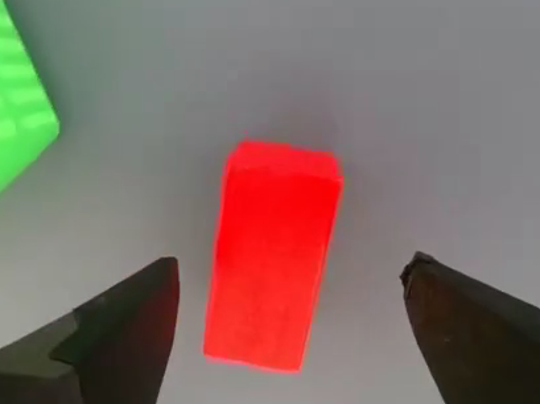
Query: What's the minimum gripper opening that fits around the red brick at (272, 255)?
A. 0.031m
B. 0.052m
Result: A. 0.031m
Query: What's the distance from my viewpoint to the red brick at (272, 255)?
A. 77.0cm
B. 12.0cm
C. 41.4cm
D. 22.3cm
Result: B. 12.0cm
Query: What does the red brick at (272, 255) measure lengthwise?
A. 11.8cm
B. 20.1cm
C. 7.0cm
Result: C. 7.0cm
